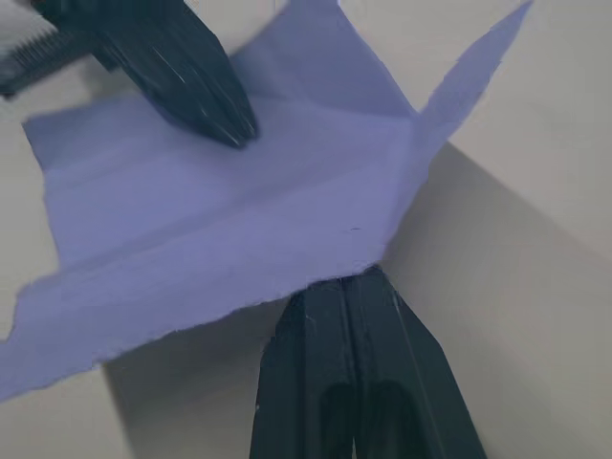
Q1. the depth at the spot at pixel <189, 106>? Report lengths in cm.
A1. 14.6 cm

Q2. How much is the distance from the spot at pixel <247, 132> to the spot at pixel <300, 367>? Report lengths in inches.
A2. 4.4 in

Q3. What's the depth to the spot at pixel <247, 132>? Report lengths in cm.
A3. 15.2 cm

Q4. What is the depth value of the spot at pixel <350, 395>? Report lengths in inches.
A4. 2.3 in

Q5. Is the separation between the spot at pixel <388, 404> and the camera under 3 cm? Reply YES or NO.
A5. NO

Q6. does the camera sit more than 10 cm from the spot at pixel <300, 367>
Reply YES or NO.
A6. NO

